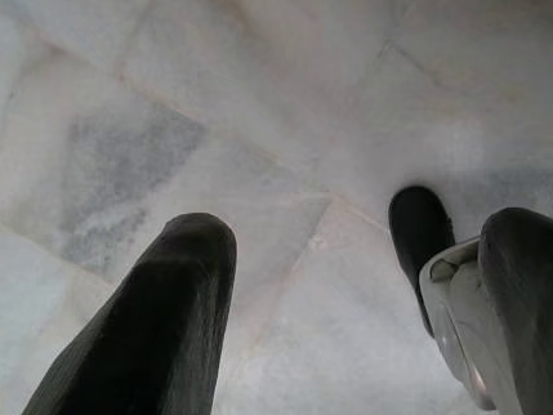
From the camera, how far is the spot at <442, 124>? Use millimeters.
612 millimeters
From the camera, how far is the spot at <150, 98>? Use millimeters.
680 millimeters
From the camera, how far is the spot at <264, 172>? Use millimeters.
661 millimeters
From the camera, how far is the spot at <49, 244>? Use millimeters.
735 millimeters
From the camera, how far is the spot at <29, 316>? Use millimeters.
755 millimeters
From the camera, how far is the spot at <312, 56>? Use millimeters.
636 millimeters
